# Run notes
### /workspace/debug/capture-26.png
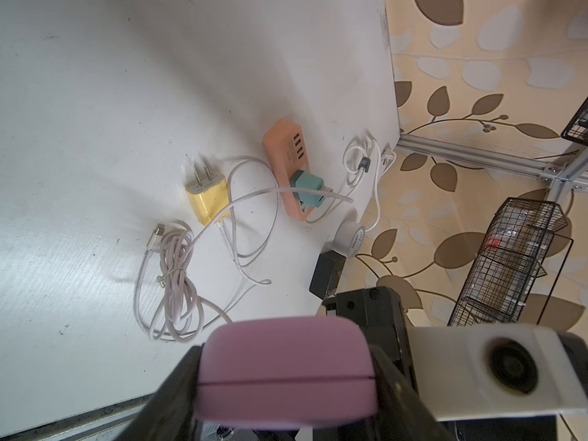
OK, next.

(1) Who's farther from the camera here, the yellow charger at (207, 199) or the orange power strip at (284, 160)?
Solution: the orange power strip
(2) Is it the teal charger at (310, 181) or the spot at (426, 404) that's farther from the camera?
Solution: the teal charger at (310, 181)
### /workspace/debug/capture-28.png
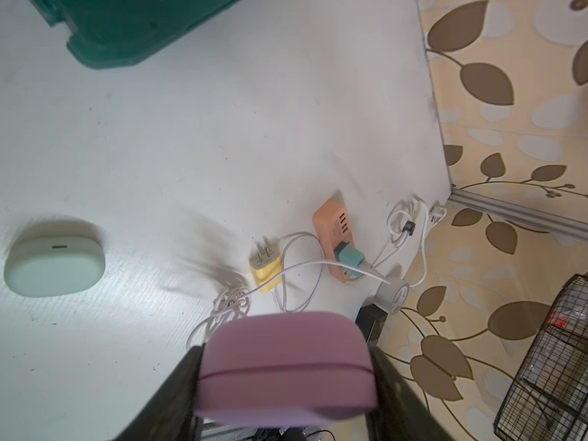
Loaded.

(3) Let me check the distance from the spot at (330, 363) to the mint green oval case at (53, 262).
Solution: 218 mm
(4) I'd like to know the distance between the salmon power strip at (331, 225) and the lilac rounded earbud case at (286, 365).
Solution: 315 mm
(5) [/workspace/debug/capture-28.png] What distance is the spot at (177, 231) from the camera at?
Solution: 257 mm
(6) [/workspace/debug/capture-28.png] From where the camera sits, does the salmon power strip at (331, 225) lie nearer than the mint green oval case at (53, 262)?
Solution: no
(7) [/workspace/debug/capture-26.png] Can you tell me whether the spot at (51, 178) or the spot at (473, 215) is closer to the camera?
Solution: the spot at (51, 178)
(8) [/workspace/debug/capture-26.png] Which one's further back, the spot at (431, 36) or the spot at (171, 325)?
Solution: the spot at (431, 36)
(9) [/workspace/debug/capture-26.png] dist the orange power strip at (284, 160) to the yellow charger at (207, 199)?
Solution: 120 mm
